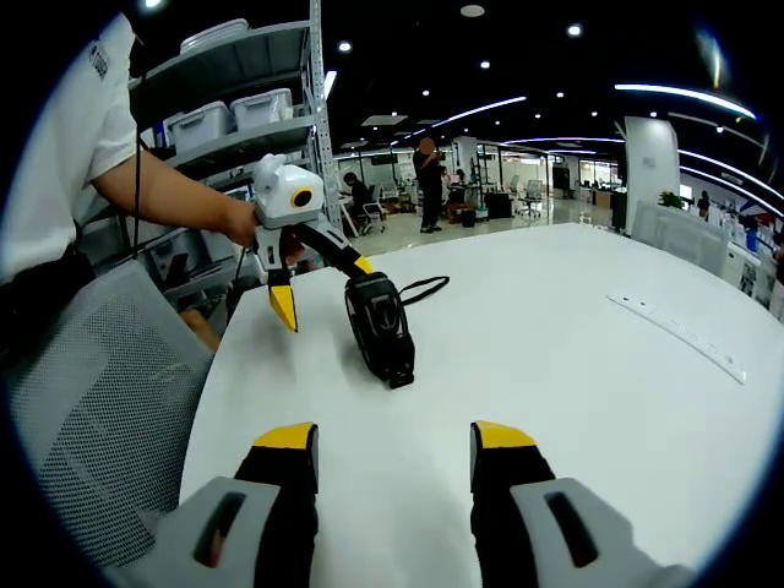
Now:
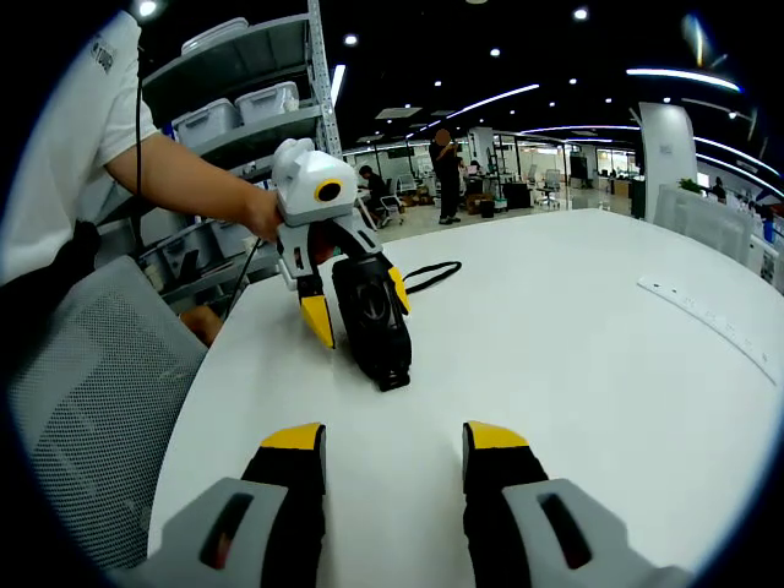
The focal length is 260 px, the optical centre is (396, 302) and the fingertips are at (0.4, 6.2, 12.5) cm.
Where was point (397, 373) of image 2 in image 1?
[404, 373]
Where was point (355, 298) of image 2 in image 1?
[371, 310]
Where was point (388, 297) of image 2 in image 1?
[398, 310]
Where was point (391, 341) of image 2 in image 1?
[398, 346]
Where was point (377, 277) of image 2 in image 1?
[389, 294]
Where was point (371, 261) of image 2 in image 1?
[382, 280]
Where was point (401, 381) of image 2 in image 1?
[407, 380]
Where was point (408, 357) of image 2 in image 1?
[412, 360]
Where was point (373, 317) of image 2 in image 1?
[386, 328]
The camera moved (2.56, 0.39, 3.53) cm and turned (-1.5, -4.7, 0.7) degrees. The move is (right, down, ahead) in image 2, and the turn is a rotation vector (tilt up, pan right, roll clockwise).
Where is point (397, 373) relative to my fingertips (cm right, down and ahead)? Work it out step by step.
In image 1: (404, 373)
Lens distortion: small
Without the rotation = (404, 373) rotated by (1.5, 4.7, -0.7) degrees = (426, 366)
Parallax in x = 426 - 397 = 29 px
Pixels from centre = 426 - 396 = 30 px
Depth = (focal length * move right - pixels from centre * move ahead) / parallax = (260 * 2.56 - 30 * 3.53) / 29 = (665.6 - 105.9) / 29 = 559.7 / 29 = 19.3 cm
Right of the camera = (x - centre x) * depth / focal length = (397 - 396) * 19.3 / 260 = 0.1 cm
Down from the camera = (y - centre y) * depth / focal length = (373 - 302) * 19.3 / 260 = 5.3 cm
From the fingertips = (right, down, depth) - fingertips = (0.1, 5.3, 19.3) - (0.4, 6.2, 12.5) = (-0.3, -0.9, 6.8) cm
Between the fingers? no
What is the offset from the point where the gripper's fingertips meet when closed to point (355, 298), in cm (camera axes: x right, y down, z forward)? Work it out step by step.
In image 1: (371, 310)
Lens distortion: small
Without the rotation = (371, 310) rotated by (1.5, 4.7, -0.7) degrees = (392, 303)
Parallax in x = 392 - 355 = 37 px
Pixels from centre = 392 - 396 = -4 px
Depth = (focal length * move right - pixels from centre * move ahead) / parallax = (260 * 2.56 - (-4) * 3.53) / 37 = (665.6 - (-14.12)) / 37 = 679.72 / 37 = 18.4 cm
Right of the camera = (x - centre x) * depth / focal length = (355 - 396) * 18.4 / 260 = -2.9 cm
Down from the camera = (y - centre y) * depth / focal length = (298 - 302) * 18.4 / 260 = -0.3 cm
From the fingertips = (right, down, depth) - fingertips = (-2.9, -0.3, 18.4) - (0.4, 6.2, 12.5) = (-3.3, -6.5, 5.9) cm
Between the fingers? no
